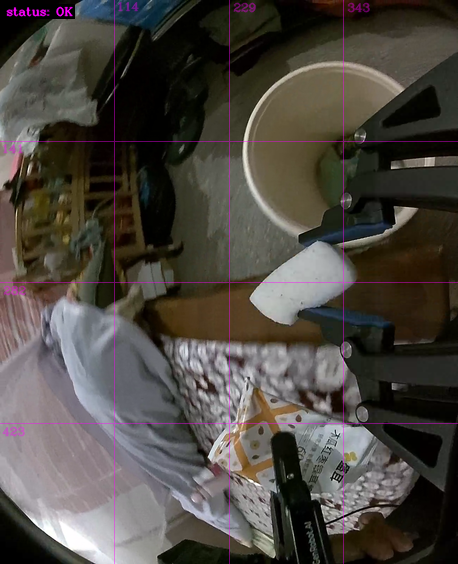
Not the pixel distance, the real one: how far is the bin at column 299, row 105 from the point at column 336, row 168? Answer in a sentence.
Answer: They're about 183 millimeters apart.
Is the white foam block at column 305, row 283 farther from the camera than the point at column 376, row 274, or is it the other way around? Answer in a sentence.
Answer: My answer is the point at column 376, row 274.
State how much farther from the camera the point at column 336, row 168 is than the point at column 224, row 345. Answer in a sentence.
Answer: Depth difference is 140 millimeters.
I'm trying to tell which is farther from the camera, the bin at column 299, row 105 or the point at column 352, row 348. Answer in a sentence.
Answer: The bin at column 299, row 105 is further.
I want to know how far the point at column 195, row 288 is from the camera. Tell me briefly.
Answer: About 1063 millimeters from the camera.
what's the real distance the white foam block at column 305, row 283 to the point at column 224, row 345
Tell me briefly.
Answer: Estimated: 194 millimeters.
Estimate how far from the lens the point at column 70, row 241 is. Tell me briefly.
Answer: Roughly 655 millimeters.
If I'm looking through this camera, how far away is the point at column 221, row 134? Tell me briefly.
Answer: Depth: 764 millimeters.
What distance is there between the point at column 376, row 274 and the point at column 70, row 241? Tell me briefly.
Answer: About 988 millimeters.
